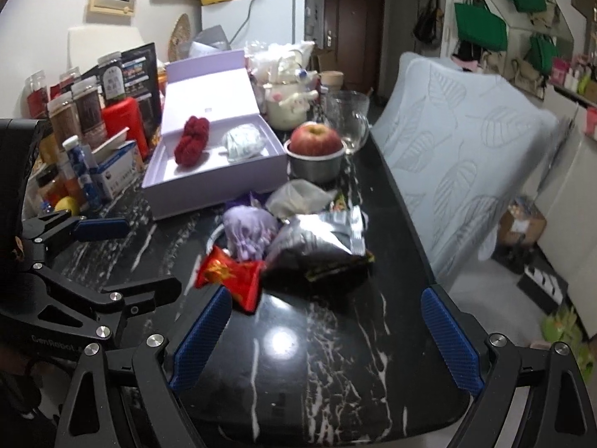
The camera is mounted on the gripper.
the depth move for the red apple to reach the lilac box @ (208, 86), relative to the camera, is farther
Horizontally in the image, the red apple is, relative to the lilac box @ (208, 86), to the right.
